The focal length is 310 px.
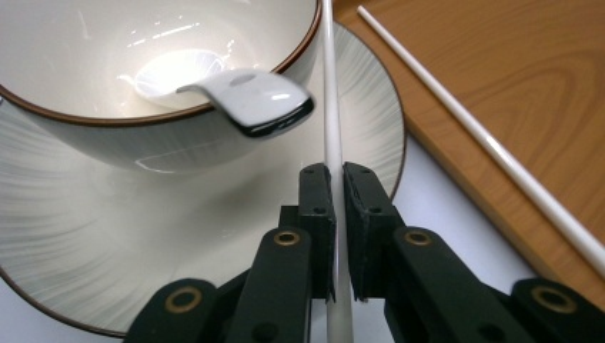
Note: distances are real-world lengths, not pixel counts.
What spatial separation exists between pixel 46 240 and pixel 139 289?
42mm

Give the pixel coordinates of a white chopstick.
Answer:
(331, 107)

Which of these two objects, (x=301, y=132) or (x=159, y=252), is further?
(x=301, y=132)

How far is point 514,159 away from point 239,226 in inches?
5.63

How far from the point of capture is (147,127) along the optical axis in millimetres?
82

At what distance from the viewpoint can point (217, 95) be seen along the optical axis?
7.1cm

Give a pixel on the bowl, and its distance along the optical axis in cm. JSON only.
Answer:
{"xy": [107, 43], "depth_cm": 13.7}

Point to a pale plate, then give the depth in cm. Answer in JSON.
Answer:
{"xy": [107, 236], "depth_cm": 13.3}

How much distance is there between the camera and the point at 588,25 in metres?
0.216

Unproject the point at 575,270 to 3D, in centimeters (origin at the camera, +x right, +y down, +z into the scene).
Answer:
(11.9, 4.3, 13.4)

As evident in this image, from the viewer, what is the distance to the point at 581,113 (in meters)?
0.176

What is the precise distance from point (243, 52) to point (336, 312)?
0.420 feet

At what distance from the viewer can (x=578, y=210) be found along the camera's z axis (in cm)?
14.7

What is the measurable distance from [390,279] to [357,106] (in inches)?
4.17

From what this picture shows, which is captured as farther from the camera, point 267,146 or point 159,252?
point 267,146

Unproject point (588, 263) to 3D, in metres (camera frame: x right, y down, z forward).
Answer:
(0.126, 0.040, 0.135)

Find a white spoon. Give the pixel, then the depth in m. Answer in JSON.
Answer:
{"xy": [243, 97], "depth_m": 0.067}

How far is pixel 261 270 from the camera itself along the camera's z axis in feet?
0.198

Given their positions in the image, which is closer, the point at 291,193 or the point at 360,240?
the point at 360,240

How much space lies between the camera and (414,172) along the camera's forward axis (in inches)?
6.26

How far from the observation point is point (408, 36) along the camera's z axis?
20.7 cm
